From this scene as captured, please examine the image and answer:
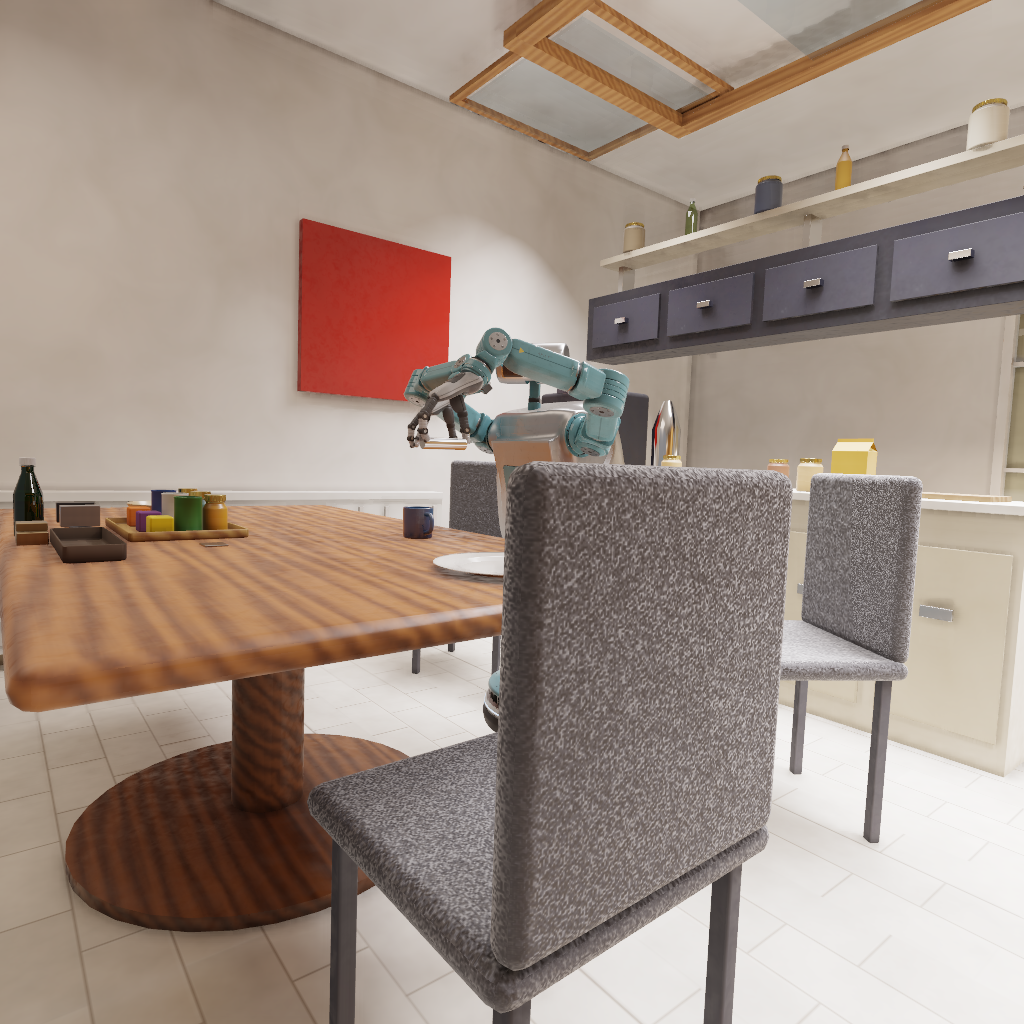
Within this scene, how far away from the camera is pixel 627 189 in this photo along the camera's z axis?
501.6 centimetres

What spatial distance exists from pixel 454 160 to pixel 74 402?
101.14 inches

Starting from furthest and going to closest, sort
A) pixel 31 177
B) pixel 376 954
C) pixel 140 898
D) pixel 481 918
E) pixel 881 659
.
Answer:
pixel 31 177 → pixel 881 659 → pixel 140 898 → pixel 376 954 → pixel 481 918

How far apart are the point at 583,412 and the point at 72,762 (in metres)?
1.861

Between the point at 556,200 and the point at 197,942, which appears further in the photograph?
the point at 556,200

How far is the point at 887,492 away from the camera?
67.38 inches

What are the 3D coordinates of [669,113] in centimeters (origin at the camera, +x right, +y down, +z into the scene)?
(87.7, -221.8, 368.6)

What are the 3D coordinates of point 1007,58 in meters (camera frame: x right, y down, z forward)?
(2.547, -2.331, 3.404)

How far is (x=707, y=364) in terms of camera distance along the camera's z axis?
5.535 m

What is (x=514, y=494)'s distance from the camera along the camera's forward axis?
1.912 ft

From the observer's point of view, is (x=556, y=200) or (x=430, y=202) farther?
(x=556, y=200)

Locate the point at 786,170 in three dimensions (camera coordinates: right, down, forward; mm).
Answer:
(1972, -2454, 4758)

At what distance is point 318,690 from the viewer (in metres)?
2.707

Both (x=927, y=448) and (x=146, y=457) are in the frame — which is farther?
(x=927, y=448)

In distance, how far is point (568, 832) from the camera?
0.629 m

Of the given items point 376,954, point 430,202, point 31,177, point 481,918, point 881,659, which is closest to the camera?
point 481,918

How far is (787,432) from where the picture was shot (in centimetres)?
499.1

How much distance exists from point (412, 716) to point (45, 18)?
3288 millimetres

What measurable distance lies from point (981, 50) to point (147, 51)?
13.333 feet

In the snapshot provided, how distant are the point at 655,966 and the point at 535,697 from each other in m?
1.020

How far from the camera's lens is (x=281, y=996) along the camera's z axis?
3.850 ft

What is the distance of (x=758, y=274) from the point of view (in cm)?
341.1

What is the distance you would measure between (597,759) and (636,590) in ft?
0.555
